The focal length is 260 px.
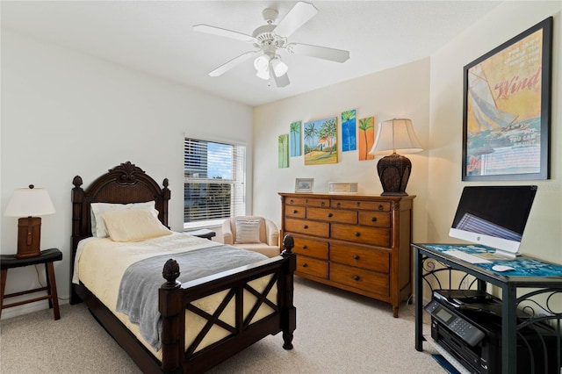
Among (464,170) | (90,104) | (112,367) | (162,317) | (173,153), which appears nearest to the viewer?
(162,317)

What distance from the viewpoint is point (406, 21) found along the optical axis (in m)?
2.29

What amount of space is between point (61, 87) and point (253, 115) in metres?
2.76

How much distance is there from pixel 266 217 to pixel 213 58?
2.62 metres

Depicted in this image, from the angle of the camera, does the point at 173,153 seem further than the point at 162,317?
Yes

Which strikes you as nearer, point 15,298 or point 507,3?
point 507,3

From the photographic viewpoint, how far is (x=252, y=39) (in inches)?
81.2

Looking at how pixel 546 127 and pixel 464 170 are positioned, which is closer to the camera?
pixel 546 127

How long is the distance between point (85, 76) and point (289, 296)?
324 cm

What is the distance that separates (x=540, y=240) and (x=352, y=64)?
2417 millimetres

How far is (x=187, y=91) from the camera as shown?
153 inches

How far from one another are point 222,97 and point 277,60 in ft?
7.82

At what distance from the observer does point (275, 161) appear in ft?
14.8

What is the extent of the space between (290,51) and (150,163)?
8.01ft

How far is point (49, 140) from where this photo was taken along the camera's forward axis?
2758 millimetres

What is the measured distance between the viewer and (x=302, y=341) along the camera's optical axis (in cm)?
221

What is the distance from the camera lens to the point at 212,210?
4.34 metres

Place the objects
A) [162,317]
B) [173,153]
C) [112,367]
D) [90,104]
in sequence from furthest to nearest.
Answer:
1. [173,153]
2. [90,104]
3. [112,367]
4. [162,317]

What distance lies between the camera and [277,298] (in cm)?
213

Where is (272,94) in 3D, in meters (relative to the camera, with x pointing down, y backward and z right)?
(-1.47, -4.18, -0.13)

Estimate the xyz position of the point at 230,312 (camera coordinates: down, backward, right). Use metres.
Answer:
(0.85, -1.77, -0.34)

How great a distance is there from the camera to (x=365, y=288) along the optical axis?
9.29ft

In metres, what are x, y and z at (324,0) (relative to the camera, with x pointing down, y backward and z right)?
(-1.43, -2.02, 0.33)
